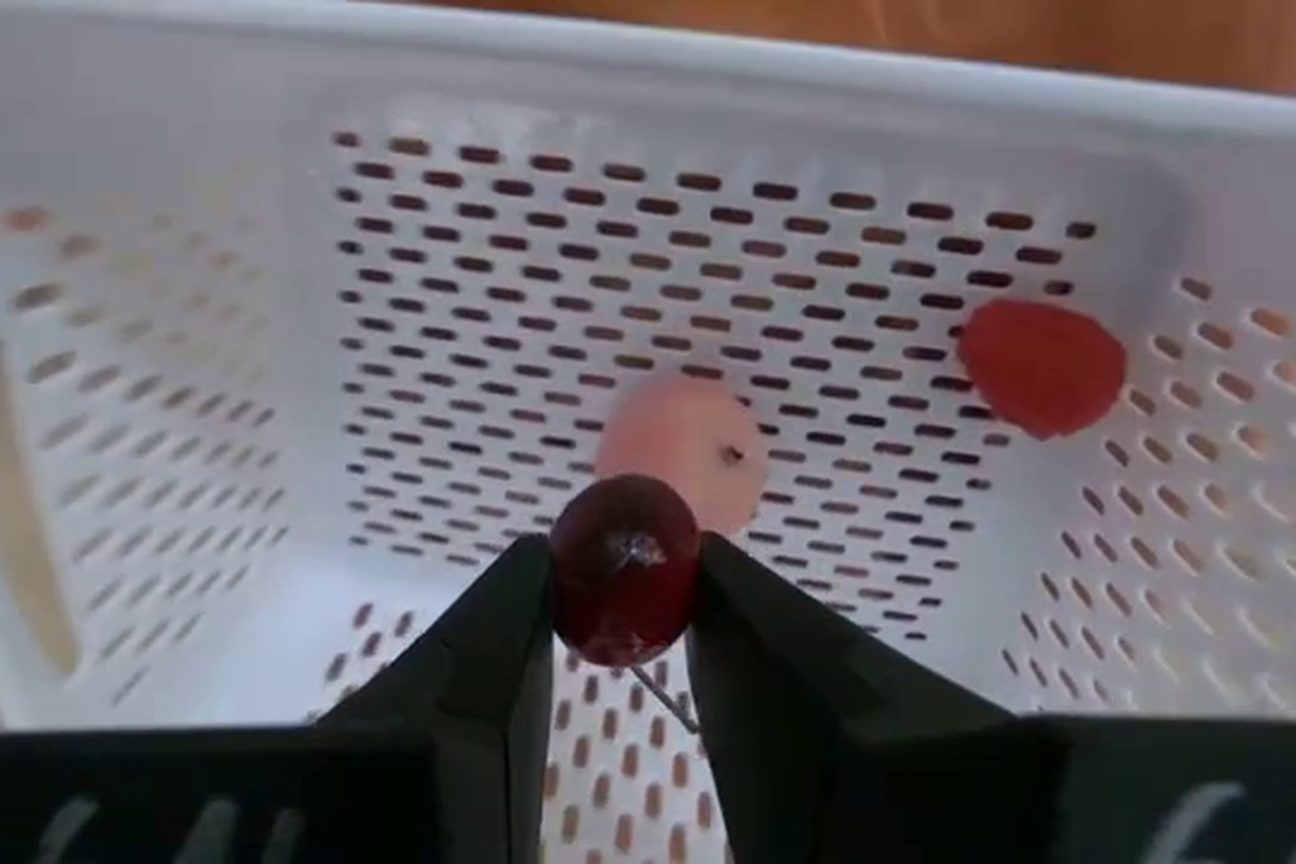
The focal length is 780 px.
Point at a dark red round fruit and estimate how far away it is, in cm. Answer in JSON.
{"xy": [625, 541], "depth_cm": 9.1}
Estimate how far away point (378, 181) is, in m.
0.160
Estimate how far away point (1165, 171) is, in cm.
13.3
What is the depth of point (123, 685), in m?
0.146
